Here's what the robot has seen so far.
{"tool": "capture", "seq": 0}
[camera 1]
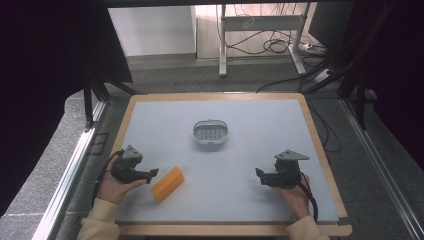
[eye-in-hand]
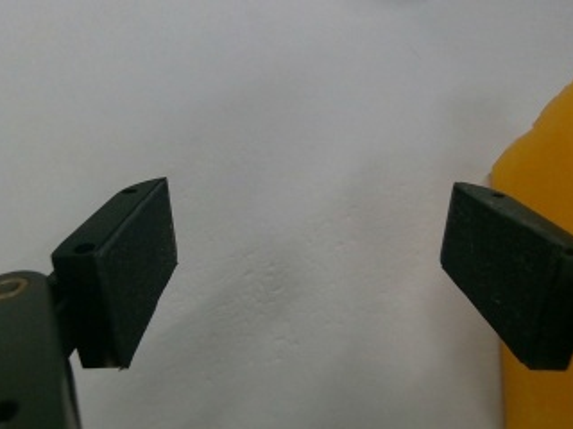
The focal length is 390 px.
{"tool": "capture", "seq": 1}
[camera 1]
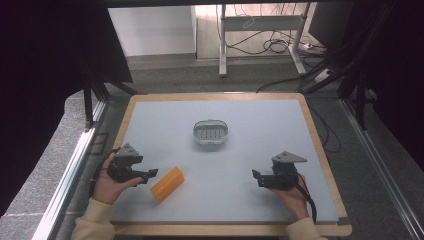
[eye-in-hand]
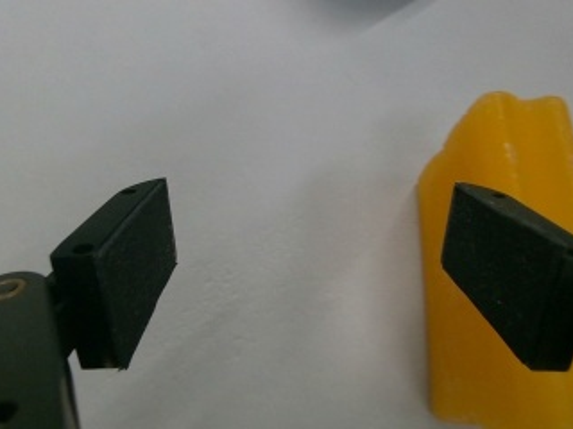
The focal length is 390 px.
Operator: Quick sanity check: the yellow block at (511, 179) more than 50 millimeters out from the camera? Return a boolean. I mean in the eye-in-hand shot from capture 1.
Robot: true
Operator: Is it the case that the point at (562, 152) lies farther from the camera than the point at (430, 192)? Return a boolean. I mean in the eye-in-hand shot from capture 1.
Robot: false
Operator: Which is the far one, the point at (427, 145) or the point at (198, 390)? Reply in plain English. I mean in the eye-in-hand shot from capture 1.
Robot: Looks like the point at (427, 145).
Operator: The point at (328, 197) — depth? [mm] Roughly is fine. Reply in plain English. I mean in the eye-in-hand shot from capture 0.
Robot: 160 millimeters or so.
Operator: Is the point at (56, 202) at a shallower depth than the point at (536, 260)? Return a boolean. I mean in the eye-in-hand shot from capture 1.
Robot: false
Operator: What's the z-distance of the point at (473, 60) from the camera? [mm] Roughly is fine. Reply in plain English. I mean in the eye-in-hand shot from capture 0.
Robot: Roughly 187 millimeters from the viewpoint.
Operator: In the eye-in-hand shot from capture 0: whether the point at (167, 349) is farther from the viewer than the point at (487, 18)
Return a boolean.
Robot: false
